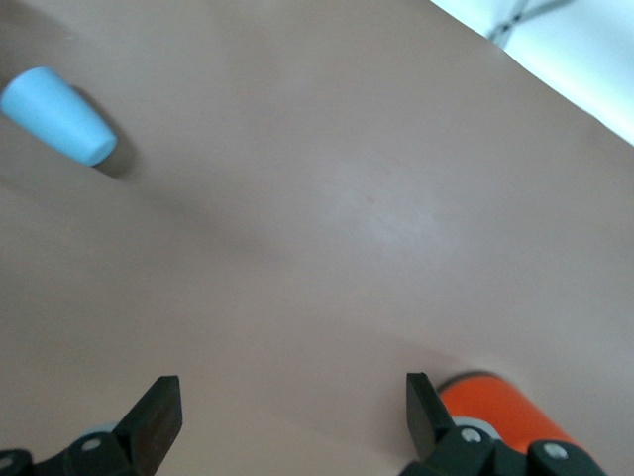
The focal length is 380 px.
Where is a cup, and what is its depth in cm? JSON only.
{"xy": [58, 116], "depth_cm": 41.0}
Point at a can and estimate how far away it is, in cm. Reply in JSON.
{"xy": [495, 402], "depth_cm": 52.7}
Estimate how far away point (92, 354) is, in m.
0.55
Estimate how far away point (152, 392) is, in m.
0.13
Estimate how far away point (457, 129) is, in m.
0.55
